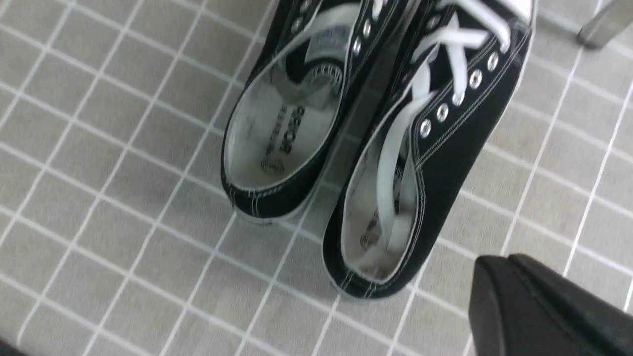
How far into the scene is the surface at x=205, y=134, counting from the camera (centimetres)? 34.7 centimetres
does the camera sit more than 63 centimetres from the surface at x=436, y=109 no
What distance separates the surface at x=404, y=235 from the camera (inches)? 10.8 inches
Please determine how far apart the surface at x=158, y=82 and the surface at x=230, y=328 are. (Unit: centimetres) 19.6 centimetres
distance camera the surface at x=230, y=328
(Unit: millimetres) 318 millimetres
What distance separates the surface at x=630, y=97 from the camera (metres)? 0.351 metres
